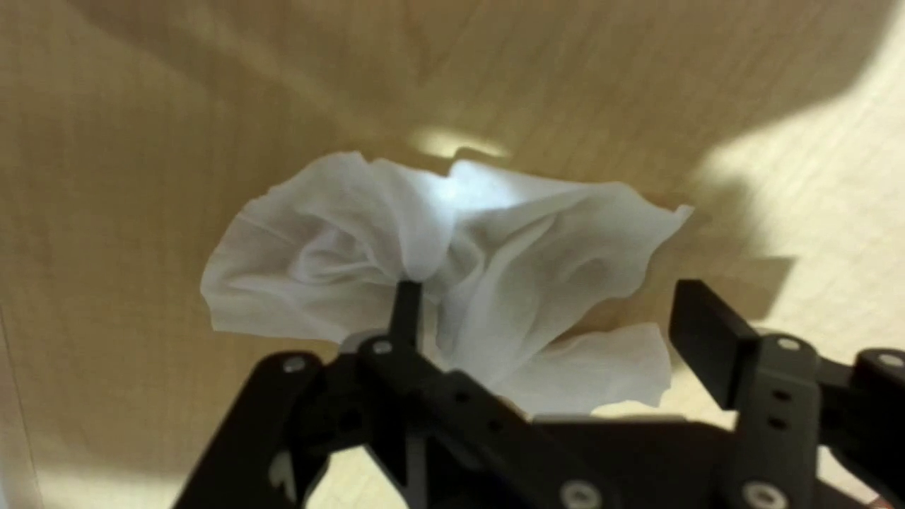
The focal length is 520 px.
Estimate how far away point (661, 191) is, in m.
0.153
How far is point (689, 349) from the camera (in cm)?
15.3
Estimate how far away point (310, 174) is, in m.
0.144
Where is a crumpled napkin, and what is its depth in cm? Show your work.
Pixel: (495, 283)
Edges: (216, 247), (601, 302)
Apparent size = sqrt((601 - 216)^2 + (302 - 247)^2) = 389 px
True size: about 12.3 cm
Depth = focal length * true size / apparent size = 520 * 12.3 / 389 = 16.4 cm
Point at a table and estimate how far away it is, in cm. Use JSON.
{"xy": [105, 233], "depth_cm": 16.0}
